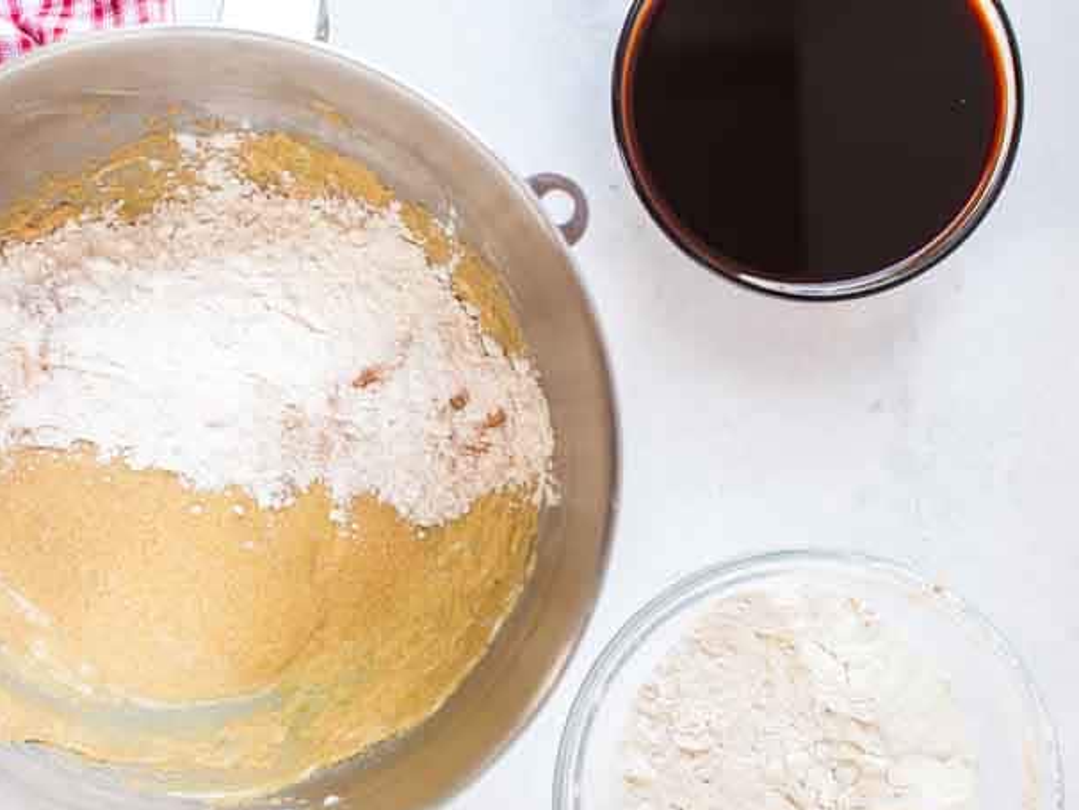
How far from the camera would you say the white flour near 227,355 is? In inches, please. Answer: Around 24 inches.
